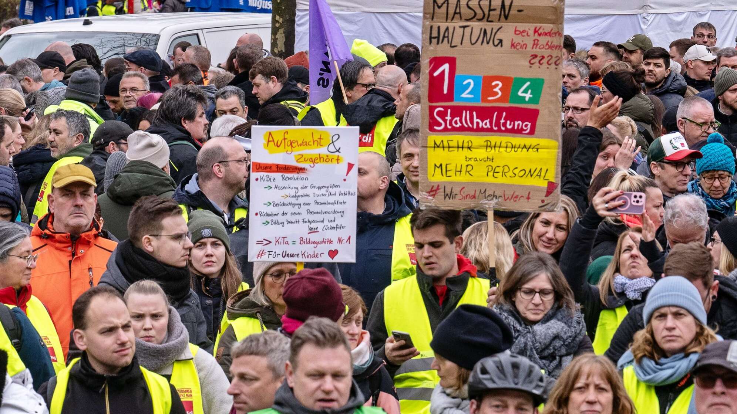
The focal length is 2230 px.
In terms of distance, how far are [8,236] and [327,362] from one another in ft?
11.9

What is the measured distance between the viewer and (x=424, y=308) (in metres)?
11.4

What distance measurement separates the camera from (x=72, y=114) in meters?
17.5

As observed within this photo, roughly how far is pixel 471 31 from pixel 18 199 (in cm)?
454

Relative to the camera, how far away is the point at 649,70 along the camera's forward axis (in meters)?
22.8

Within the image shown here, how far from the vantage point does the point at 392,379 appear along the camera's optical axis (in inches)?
441

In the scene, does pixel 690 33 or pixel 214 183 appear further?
pixel 690 33

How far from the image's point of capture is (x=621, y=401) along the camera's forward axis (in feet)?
30.3

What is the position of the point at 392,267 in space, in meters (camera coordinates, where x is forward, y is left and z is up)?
(13.44, -0.15, -0.36)

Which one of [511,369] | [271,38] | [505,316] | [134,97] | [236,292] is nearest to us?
[511,369]

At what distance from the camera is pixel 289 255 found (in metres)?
11.7

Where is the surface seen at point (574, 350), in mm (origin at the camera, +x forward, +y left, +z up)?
(10422, -962, -674)

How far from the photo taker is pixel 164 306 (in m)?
10.7

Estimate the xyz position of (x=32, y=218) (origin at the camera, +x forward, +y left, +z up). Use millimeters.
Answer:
(16562, 2497, -84)

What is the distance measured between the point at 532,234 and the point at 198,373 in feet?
10.1

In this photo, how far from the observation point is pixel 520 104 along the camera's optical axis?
37.8ft

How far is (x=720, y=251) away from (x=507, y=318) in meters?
2.86

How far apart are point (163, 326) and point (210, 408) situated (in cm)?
47

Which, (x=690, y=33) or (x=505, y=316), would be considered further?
(x=690, y=33)

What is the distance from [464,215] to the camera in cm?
1472

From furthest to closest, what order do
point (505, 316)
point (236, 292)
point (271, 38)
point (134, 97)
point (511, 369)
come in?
point (271, 38) → point (134, 97) → point (236, 292) → point (505, 316) → point (511, 369)

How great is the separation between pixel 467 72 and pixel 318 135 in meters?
0.88
